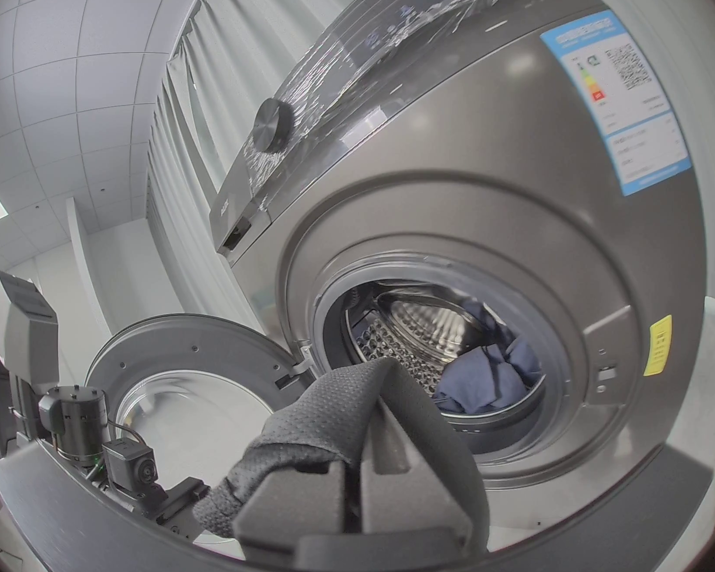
Can you tell how far the point at column 236, row 334 is from the camera? (in cm) Answer: 32.0
Estimate the camera's range to the point at column 391, row 152. (in cm) Answer: 15.3
Depth comparison between the point at column 536, row 404 and the point at column 481, row 136: which is farther? Answer: point at column 536, row 404
Camera distance of the point at column 492, row 110? (in cm) Answer: 10.4
Tell me the distance between the camera and the point at column 170, row 92. (in cm) Answer: 103.7
distance from the point at column 492, row 110 to the point at column 367, row 250? (in cm) Answer: 15.5
distance from camera to the point at column 367, row 250? (in cm) Answer: 21.9
Checking: how far is the point at column 170, row 92 from the point at column 236, row 334? (in cm) Answer: 214.5
